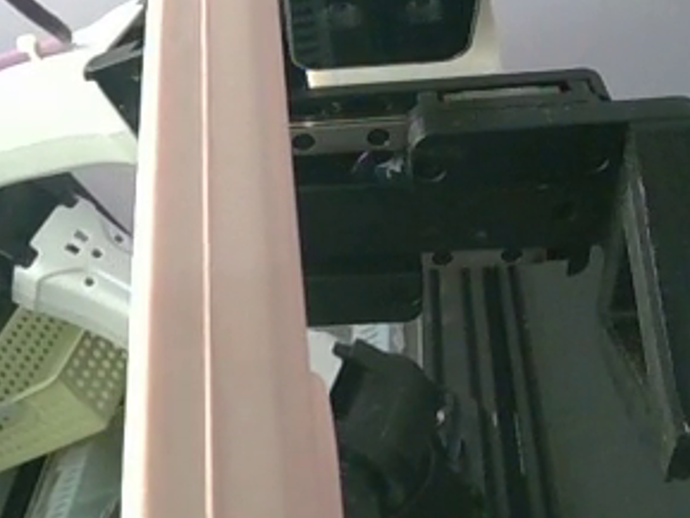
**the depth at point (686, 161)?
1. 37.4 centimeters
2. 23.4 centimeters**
2

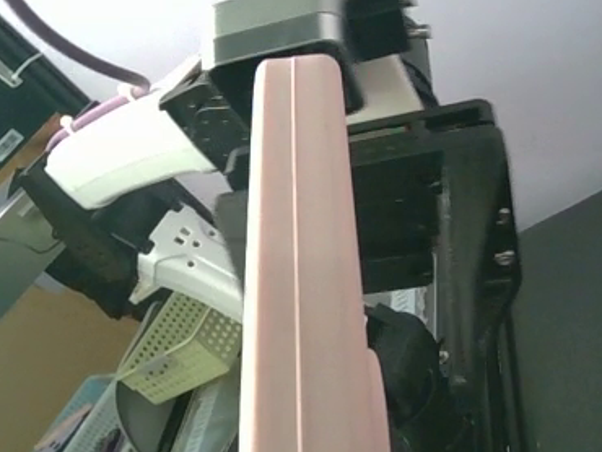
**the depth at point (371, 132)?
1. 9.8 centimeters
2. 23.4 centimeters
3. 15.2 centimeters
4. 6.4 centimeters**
2

